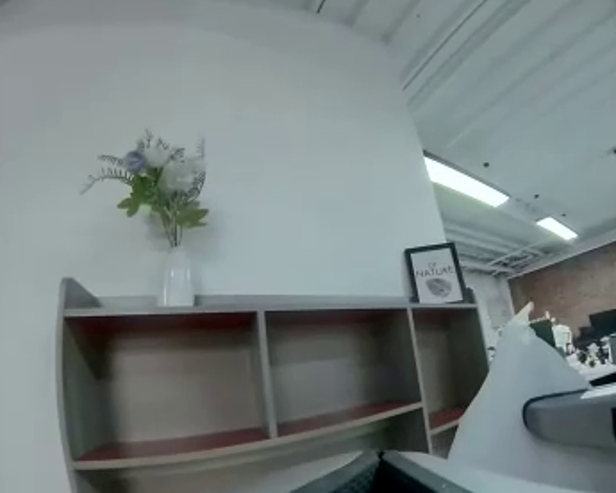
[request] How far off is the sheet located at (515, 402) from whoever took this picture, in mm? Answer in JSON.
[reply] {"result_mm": 113}
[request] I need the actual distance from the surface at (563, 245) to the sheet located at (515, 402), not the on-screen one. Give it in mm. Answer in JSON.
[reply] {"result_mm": 5910}
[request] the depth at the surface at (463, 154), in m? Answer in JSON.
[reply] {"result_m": 2.372}
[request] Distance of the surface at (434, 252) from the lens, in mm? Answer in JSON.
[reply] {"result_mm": 758}
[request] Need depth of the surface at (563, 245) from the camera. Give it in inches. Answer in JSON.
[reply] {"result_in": 149.0}
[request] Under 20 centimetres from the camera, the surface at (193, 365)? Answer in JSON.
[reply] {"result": false}
